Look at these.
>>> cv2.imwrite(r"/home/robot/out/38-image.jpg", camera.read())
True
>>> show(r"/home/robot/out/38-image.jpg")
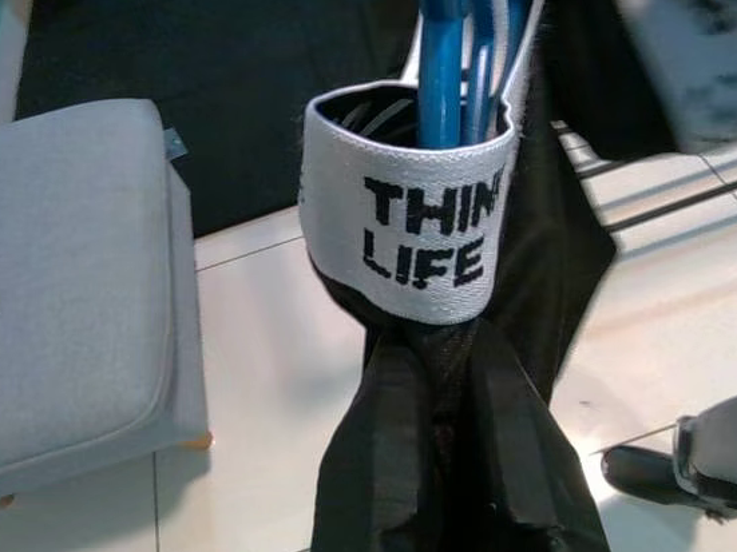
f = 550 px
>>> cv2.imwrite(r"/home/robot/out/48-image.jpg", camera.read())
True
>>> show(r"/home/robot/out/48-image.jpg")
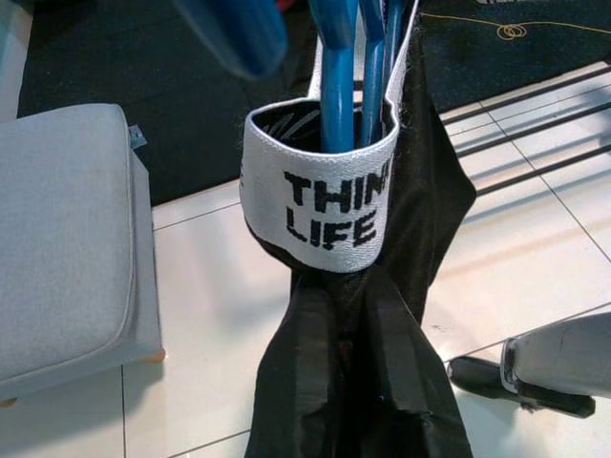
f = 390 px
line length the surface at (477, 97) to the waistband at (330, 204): 113.5 cm
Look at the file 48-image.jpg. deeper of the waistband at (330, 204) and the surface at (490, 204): the surface at (490, 204)
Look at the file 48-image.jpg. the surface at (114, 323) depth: 52.8 cm
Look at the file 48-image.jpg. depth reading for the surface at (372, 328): 7.5 cm
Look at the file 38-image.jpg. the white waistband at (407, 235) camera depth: 8.2 cm
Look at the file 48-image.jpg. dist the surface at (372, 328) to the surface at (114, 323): 54.4 cm
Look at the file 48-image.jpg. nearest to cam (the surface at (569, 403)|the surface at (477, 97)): the surface at (569, 403)
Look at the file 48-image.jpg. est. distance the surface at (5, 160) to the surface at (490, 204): 98.8 cm
